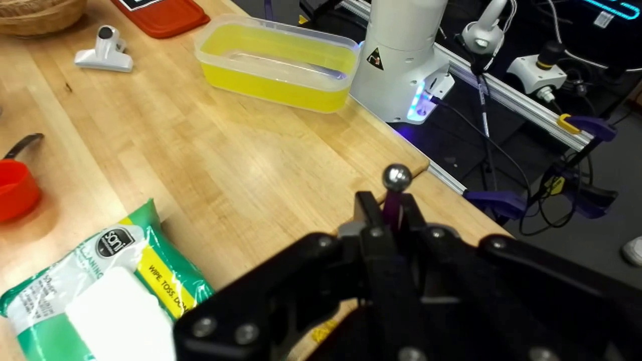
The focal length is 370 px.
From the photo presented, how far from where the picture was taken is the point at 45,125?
51.8 centimetres

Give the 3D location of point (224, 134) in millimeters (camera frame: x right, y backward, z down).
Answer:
(-138, -523, -66)

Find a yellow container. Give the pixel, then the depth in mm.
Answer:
(273,93), 533 mm

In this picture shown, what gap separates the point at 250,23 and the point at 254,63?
0.06 m

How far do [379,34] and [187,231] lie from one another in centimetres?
39.4

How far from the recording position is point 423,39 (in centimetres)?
55.7

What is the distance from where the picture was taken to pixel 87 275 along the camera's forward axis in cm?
35.6

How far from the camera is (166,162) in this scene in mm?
491

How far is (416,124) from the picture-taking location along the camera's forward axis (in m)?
0.67

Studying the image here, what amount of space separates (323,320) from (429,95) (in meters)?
0.59

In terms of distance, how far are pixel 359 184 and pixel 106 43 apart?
445 millimetres

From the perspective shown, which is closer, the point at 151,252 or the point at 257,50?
the point at 151,252

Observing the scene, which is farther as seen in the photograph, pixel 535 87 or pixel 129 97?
pixel 535 87

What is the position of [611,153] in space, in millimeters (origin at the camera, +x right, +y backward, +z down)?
(1559, -1988, -150)

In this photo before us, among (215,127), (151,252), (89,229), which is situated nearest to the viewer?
(151,252)

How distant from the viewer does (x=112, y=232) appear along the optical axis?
377 mm

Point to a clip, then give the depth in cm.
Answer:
(104, 55), 56.8 cm

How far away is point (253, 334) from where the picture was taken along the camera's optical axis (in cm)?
8.5

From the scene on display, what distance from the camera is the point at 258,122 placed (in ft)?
1.77
